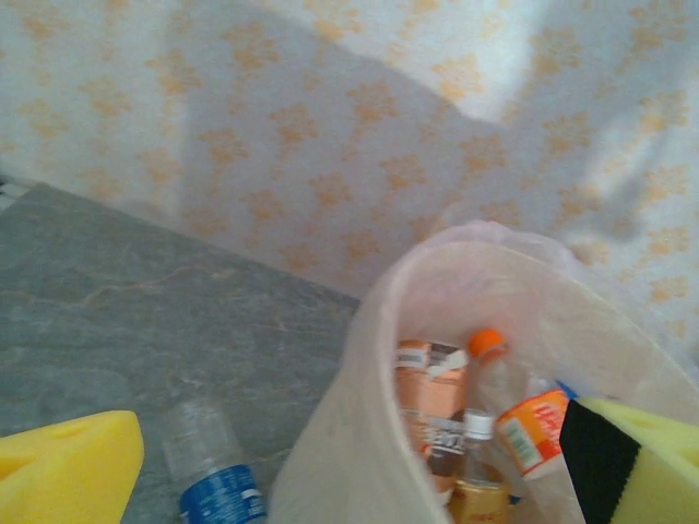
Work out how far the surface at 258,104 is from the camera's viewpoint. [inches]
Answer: 19.2 in
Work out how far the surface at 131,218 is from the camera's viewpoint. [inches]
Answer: 23.6 in
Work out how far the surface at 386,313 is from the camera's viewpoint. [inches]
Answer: 8.5 in
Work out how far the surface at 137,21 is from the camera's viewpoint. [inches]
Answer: 17.4 in
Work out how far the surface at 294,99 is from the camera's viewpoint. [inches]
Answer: 19.0 in
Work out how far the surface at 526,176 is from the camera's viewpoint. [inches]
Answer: 20.4 in
